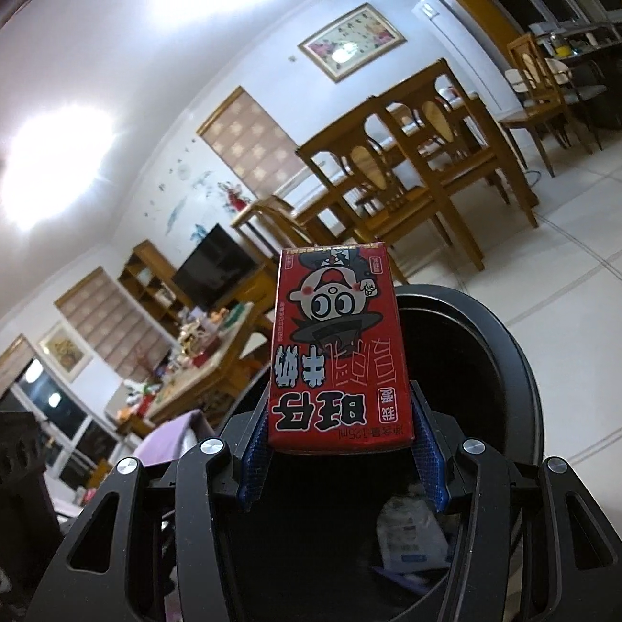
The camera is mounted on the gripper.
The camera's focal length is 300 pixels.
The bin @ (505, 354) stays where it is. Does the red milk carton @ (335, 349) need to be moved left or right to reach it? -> right
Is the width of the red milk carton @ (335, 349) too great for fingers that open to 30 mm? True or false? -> true
